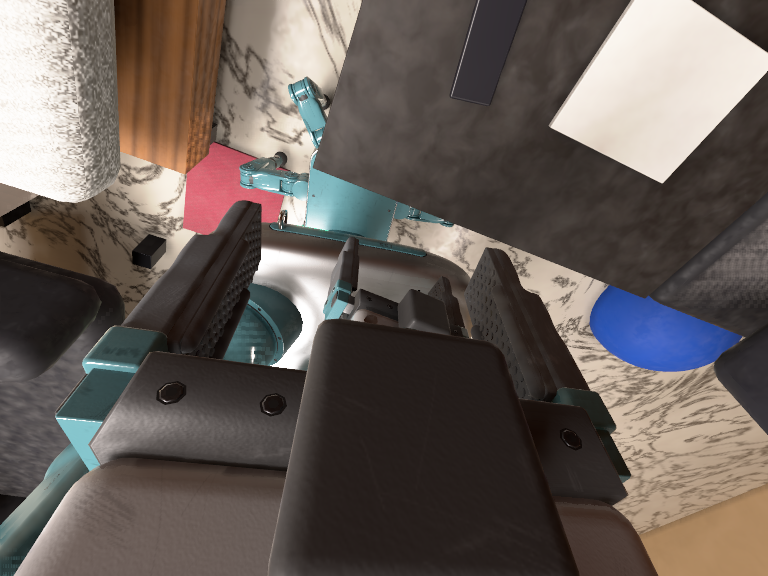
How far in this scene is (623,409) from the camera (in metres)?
2.329

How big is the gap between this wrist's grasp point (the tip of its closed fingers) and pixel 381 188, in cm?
44.2

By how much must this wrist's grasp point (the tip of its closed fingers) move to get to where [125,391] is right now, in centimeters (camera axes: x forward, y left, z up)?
(-9.5, 4.0, -3.4)

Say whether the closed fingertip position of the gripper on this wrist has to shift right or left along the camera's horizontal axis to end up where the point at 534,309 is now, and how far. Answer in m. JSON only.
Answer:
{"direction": "right", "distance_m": 0.058}

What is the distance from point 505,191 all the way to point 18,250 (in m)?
2.016

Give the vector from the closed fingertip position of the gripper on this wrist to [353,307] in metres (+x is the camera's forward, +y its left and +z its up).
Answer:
(0.116, 0.018, -0.031)

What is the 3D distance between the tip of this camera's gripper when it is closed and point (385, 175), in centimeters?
43.6

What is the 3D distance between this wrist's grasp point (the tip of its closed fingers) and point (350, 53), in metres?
0.420

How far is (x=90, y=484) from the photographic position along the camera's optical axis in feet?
0.165

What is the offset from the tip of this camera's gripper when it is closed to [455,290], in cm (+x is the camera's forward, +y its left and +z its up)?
(41.0, -11.9, -2.0)

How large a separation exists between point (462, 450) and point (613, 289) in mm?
1922

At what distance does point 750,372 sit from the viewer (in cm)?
71.7

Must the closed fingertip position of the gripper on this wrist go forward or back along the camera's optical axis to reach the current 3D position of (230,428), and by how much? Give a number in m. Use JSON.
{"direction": "back", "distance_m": 0.097}

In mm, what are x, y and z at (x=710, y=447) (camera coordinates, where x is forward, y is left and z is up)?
(2651, -2432, -1188)

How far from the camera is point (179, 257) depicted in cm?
10.6

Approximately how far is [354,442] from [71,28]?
0.815 meters

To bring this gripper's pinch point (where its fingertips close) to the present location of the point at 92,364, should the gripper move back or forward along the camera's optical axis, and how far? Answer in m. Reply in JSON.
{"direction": "back", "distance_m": 0.084}

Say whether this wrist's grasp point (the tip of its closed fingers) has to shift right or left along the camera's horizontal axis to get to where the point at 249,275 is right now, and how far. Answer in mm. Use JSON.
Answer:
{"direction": "left", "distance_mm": 48}

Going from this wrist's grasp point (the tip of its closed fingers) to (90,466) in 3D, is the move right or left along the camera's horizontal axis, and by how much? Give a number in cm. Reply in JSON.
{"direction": "left", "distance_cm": 5.9}

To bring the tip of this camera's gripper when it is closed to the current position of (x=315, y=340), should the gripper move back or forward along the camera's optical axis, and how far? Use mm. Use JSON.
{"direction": "back", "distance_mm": 104}
